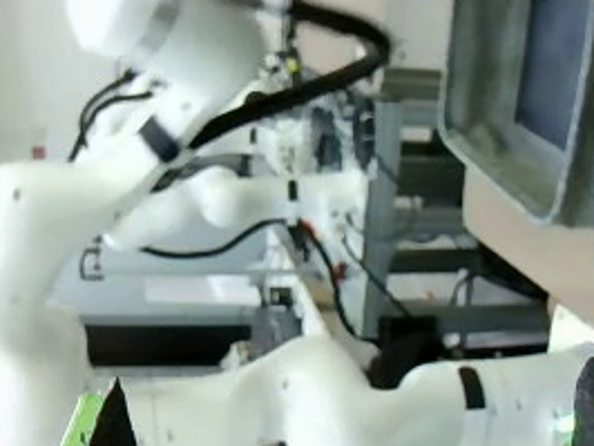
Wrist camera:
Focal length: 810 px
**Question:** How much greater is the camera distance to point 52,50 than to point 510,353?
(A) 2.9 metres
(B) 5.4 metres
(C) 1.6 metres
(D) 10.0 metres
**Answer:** A

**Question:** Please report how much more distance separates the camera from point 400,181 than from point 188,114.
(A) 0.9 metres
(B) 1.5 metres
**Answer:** B

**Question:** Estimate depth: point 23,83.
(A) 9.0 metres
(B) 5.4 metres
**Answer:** B

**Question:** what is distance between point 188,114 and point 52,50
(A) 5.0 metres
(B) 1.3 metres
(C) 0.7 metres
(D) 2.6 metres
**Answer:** A

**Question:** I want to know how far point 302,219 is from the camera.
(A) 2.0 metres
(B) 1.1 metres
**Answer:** A

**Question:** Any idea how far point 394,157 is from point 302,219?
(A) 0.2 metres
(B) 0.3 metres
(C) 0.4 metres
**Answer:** B

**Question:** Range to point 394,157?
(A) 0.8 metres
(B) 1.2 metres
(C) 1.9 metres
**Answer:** C

